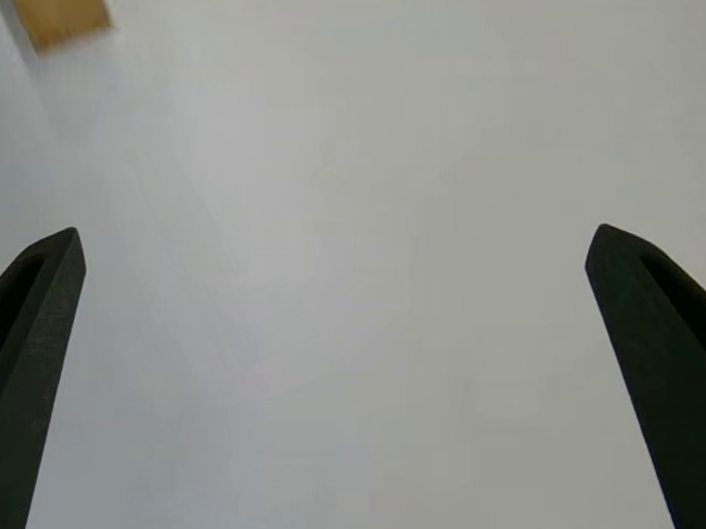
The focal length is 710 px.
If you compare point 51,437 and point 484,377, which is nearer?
point 51,437

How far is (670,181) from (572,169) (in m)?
0.067

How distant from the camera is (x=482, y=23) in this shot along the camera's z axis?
48.4 cm

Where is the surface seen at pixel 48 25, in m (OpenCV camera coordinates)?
(-0.125, -0.101, 0.275)

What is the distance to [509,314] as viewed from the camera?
572 millimetres

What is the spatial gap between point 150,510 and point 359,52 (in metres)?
0.305

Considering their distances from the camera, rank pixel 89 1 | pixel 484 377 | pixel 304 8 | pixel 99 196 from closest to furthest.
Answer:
pixel 89 1
pixel 99 196
pixel 304 8
pixel 484 377

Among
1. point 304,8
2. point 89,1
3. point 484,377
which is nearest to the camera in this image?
point 89,1

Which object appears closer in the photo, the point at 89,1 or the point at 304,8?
the point at 89,1

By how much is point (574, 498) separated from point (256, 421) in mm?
306

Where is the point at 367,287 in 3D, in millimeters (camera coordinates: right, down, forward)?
(7, 16, 477)

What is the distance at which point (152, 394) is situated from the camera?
1.285ft

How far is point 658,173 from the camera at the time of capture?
538 millimetres

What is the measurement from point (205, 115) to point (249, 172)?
43 mm

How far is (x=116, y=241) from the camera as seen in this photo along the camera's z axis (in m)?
0.356

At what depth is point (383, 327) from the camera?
495 millimetres

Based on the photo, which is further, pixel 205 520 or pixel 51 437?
pixel 205 520

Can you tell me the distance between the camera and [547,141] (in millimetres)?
543

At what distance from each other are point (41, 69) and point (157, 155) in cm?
7.4

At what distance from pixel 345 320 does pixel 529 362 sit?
0.193 m

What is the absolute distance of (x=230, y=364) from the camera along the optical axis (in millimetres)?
422

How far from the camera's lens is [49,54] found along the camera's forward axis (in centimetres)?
31.4

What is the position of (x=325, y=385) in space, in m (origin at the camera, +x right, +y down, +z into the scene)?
(-0.020, 0.081, 0.475)
